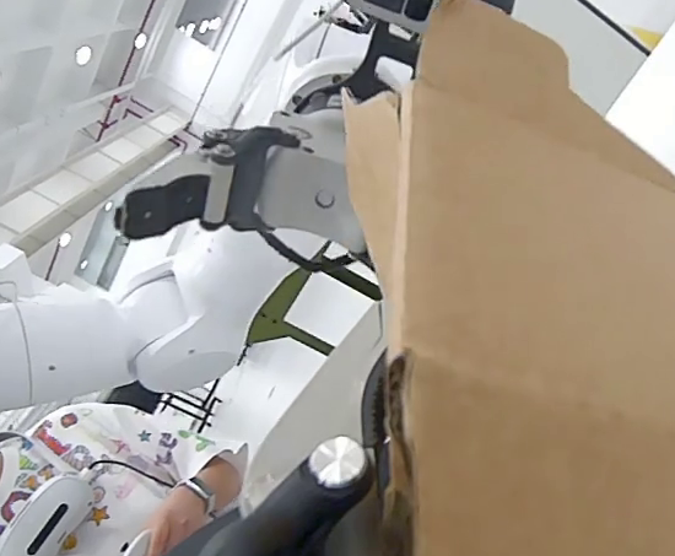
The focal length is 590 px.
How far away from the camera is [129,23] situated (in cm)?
610.5

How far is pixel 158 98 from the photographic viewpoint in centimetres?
617.9

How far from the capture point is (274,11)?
17.190 feet

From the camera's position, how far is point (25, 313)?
1.669ft

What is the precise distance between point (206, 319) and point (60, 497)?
47.5 cm

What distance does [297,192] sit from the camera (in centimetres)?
26.7

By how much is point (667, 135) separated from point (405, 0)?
11.42 inches

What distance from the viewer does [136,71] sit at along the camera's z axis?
20.396 feet

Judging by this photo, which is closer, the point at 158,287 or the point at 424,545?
the point at 424,545

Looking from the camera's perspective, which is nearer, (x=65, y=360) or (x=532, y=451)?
(x=532, y=451)

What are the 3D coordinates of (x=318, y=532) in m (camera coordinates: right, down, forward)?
(-0.003, 0.034, 0.078)

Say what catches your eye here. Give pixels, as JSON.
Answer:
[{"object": "carton", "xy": [621, 470]}]

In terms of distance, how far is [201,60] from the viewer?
581.5cm

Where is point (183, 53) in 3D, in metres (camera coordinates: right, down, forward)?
(-1.462, -2.186, 5.922)

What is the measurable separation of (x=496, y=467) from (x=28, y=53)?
6283mm

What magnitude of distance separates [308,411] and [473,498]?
4.4 centimetres

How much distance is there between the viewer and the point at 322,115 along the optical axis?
11.48 inches
